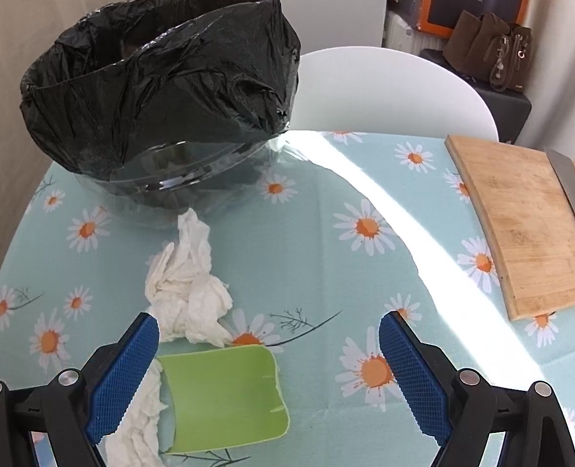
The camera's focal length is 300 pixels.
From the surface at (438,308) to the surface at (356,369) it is 0.093 metres.
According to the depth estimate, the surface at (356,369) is 0.211 metres from the camera.
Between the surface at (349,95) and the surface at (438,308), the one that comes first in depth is the surface at (438,308).
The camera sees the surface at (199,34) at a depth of 0.127 metres.
